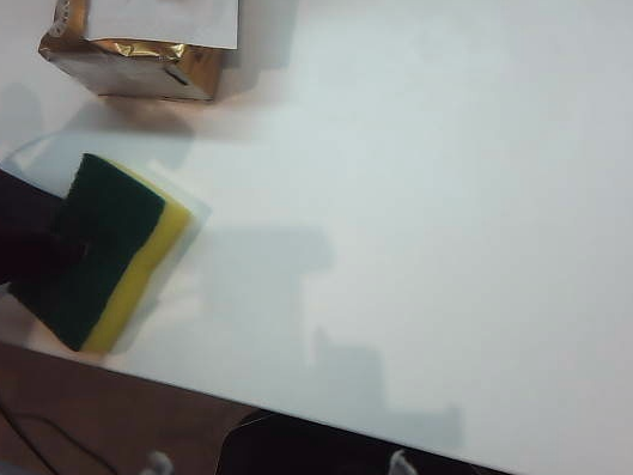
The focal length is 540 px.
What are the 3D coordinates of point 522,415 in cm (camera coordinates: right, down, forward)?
(9.7, 8.4, 25.1)

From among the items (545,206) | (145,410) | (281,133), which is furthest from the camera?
(145,410)

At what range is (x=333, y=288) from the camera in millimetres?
299

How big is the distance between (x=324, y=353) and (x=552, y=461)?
0.121 meters

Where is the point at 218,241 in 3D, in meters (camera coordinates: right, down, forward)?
(-0.059, 0.002, 0.332)

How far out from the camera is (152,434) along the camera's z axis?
1.204 m

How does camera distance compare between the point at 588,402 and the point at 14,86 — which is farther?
the point at 14,86

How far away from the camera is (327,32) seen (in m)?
0.333

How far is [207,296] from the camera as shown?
1.073 feet

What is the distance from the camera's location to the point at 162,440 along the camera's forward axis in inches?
47.00

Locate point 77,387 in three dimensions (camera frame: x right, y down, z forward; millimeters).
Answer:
(-565, 354, 1303)

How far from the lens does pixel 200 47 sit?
0.324 m

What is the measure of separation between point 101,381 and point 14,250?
107.7 cm

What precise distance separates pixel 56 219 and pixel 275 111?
154 mm

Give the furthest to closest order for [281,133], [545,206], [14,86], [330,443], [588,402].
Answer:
[330,443] > [14,86] > [281,133] > [545,206] > [588,402]

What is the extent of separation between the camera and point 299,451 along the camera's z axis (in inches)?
37.63

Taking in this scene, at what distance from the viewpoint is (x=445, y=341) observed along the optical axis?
10.66 inches

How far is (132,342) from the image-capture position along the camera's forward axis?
1.115ft

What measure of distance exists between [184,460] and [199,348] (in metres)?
0.961

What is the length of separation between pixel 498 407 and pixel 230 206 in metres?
0.189

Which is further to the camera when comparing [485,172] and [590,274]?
[485,172]

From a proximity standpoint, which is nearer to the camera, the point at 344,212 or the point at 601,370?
the point at 601,370

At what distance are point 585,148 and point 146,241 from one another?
24.3cm
